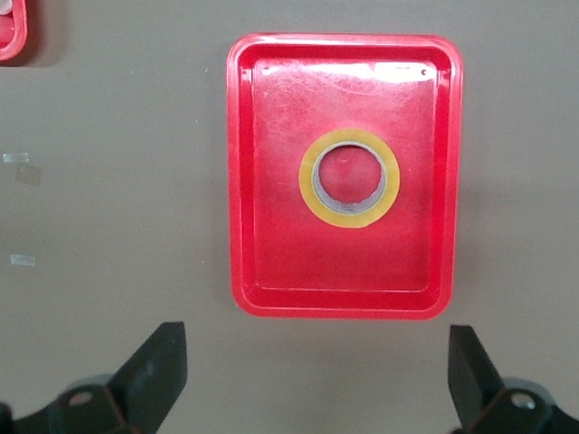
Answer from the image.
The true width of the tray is 265 mm.
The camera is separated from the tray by 561 mm.
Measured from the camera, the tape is 547 mm away.
